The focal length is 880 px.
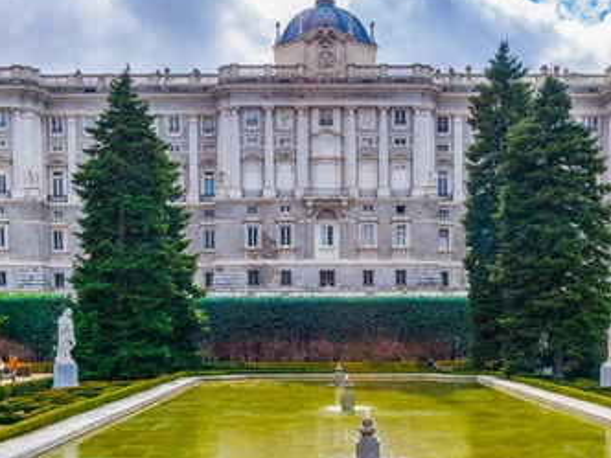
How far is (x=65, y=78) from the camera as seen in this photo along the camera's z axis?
69309 mm

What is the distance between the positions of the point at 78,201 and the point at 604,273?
46.3 meters

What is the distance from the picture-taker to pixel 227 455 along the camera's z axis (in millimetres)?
16218

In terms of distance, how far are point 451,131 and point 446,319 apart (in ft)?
95.5

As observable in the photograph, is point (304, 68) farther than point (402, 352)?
Yes

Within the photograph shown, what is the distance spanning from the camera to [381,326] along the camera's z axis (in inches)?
1684

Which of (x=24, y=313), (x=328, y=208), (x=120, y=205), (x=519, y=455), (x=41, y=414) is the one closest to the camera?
(x=519, y=455)

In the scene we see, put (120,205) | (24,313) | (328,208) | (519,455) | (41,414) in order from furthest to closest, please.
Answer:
1. (328,208)
2. (24,313)
3. (120,205)
4. (41,414)
5. (519,455)

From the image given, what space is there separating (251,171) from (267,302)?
25.2 m

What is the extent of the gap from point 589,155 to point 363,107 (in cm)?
3453

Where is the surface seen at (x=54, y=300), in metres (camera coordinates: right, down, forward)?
(-11.90, 3.40, 42.09)

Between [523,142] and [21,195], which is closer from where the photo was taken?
[523,142]

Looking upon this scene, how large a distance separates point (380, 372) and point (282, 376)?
4.07 meters

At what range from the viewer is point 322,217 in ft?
213

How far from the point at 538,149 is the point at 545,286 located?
16.6 ft

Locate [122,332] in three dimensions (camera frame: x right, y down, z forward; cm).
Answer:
(-660, 372, 3195)

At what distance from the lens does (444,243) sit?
215 feet

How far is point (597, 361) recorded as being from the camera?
30.9 meters

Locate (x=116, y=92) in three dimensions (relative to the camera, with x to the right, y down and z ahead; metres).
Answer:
(-7.13, -5.16, 33.47)

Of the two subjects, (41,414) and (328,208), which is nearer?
(41,414)

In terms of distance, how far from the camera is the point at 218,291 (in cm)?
5306

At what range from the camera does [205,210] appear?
6798cm

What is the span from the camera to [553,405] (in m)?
24.1
